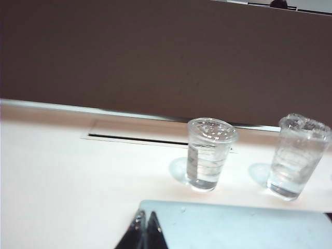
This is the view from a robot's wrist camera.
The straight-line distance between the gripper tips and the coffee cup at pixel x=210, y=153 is 33 cm.
